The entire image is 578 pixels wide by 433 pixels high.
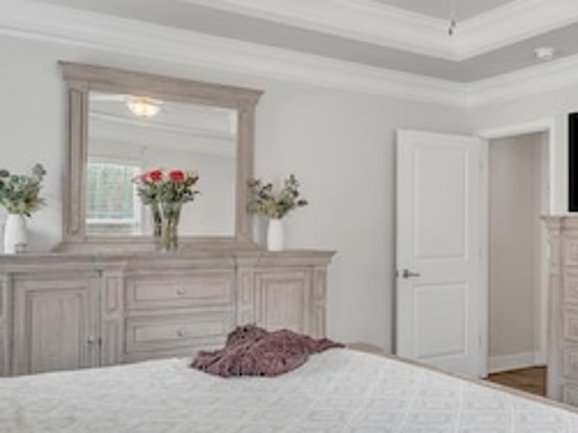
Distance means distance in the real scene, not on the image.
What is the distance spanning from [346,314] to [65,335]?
1940mm

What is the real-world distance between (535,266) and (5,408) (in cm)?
520

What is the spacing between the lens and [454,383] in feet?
6.78

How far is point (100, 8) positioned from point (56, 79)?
49 cm

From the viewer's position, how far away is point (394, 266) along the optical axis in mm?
5096

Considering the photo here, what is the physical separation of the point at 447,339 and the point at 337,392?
11.2 ft

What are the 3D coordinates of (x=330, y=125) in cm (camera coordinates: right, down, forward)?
(35, -67, 499)

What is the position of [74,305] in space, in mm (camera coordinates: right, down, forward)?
(-1102, 496, 3909)

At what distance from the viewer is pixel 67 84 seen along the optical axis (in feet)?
14.0

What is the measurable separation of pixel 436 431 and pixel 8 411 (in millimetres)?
1184

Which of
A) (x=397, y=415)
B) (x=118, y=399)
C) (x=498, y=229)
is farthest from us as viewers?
(x=498, y=229)

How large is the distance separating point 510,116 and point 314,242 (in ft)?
6.19

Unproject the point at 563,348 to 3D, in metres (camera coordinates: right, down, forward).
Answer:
(1.79, 0.87, 3.97)

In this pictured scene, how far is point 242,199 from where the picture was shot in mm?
4624

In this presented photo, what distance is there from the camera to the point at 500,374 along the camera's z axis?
564 cm

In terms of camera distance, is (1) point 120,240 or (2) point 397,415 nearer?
(2) point 397,415

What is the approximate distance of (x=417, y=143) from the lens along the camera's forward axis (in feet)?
16.9

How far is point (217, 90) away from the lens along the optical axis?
15.0ft

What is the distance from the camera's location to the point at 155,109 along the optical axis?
449 centimetres

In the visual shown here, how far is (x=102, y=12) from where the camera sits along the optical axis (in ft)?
14.0

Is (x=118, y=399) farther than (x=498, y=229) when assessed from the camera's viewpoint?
No

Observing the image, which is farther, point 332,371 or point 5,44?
point 5,44

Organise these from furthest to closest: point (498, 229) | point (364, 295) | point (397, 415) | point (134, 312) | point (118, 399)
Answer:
point (498, 229) > point (364, 295) > point (134, 312) > point (118, 399) > point (397, 415)
